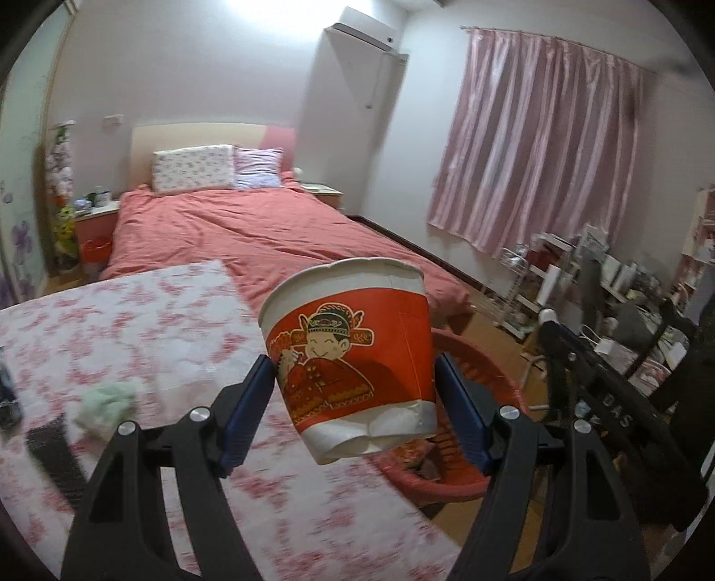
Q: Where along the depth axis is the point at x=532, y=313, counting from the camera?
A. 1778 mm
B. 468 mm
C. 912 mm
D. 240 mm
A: A. 1778 mm
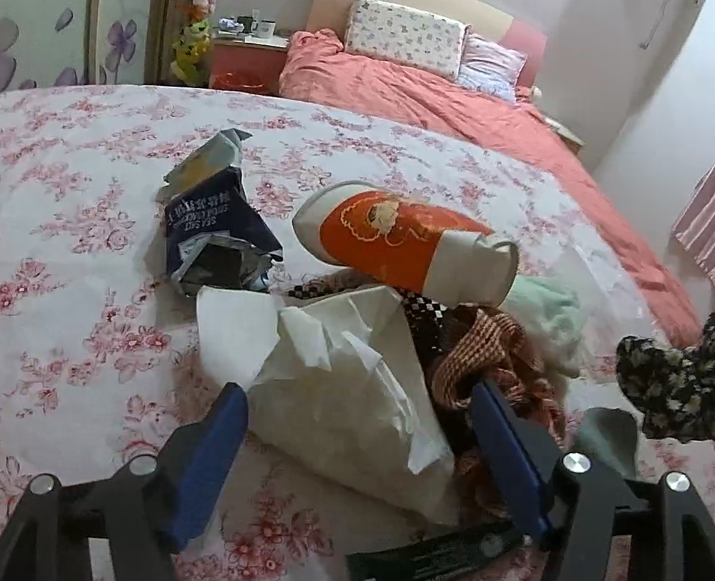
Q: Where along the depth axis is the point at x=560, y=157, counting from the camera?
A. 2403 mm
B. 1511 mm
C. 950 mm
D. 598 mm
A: B. 1511 mm
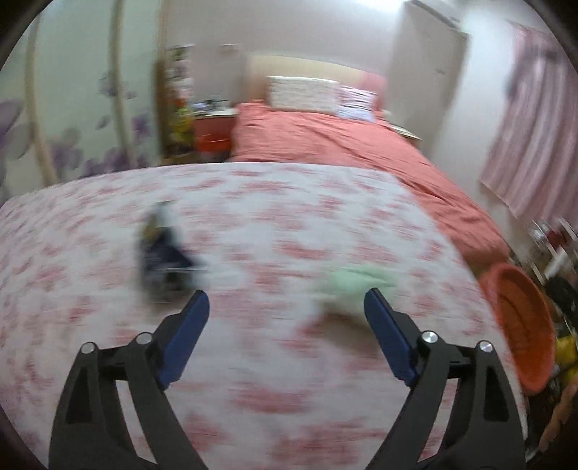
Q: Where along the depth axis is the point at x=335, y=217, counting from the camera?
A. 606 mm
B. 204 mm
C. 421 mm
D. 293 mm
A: D. 293 mm
